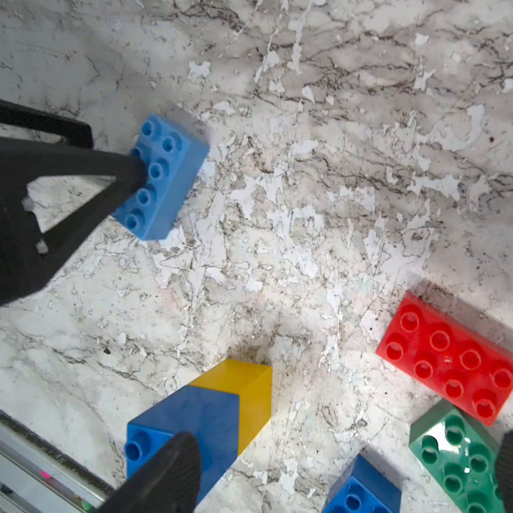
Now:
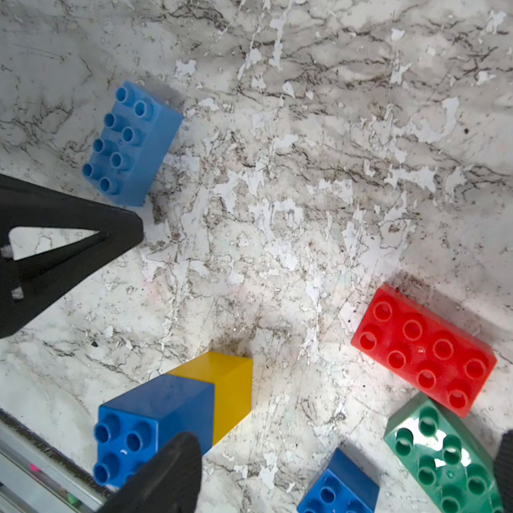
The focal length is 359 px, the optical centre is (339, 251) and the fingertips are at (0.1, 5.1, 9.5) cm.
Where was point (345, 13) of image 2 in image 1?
[367, 16]
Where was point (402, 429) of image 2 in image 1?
[427, 436]
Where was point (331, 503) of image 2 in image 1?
[356, 510]
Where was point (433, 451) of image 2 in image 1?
[459, 458]
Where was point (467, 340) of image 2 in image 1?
[493, 349]
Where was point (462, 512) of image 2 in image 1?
out of view
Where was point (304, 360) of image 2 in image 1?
[324, 367]
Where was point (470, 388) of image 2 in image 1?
[497, 397]
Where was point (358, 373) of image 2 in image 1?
[380, 381]
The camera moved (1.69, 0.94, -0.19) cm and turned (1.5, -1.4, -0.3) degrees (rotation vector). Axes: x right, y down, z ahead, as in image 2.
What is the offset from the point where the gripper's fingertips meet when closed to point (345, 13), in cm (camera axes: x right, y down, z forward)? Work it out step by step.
Same point in image 1: (367, 16)
Lens distortion: small
Without the rotation = (367, 16) rotated by (-1.5, 1.4, 0.3) degrees = (376, 29)
Disparity in x = 376 - 345 = 31 px
Pixels from centre = 376 - 339 = 37 px
Depth = (focal length * move right - pixels from centre * move ahead) / disparity = (359 * 1.69 - 37 * (-0.19)) / 31 = (606.71 - (-7.03)) / 31 = 613.74 / 31 = 19.8 cm
Right of the camera ≈ 0.4 cm
Down from the camera ≈ -12.2 cm
Offset = (right, down, depth) - fingertips = (0.4, -12.2, 19.8) - (0.1, 5.1, 9.5) = (0.3, -17.3, 10.3) cm
Is that point where the fingertips would close? no
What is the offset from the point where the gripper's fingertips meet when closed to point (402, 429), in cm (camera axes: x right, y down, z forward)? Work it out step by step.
Same point in image 1: (427, 436)
Lens distortion: small
Without the rotation = (427, 436) rotated by (-1.5, 1.4, 0.3) degrees = (437, 450)
Disparity in x = 437 - 402 = 35 px
Pixels from centre = 437 - 339 = 98 px
Depth = (focal length * move right - pixels from centre * move ahead) / disparity = (359 * 1.69 - 98 * (-0.19)) / 35 = (606.71 - (-18.62)) / 35 = 625.33 / 35 = 17.9 cm
Right of the camera ≈ 3.1 cm
Down from the camera ≈ 8.3 cm
Offset = (right, down, depth) - fingertips = (3.1, 8.3, 17.9) - (0.1, 5.1, 9.5) = (3.0, 3.2, 8.4) cm
Is that point where the fingertips would close? no
